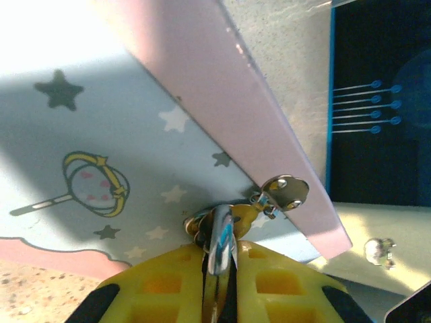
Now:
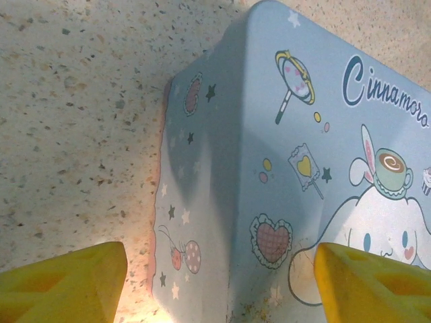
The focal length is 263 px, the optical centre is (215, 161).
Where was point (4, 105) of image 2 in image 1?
out of view
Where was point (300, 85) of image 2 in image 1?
moved
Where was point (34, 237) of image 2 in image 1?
out of view
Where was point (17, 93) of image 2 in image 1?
out of view
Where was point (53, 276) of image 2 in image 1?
on the gripper
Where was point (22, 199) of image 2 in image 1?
out of view
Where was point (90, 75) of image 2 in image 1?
out of view
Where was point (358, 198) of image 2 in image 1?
out of view
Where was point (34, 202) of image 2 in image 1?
out of view
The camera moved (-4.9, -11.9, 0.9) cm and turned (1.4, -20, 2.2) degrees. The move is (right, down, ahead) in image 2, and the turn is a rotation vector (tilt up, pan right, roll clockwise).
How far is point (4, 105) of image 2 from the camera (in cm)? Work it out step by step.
Same point in image 1: out of view, so can't triangulate
Depth ~ 10.5 cm
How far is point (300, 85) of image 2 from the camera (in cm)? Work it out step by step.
Same point in image 1: it moved, so can't triangulate
Depth ~ 9.0 cm
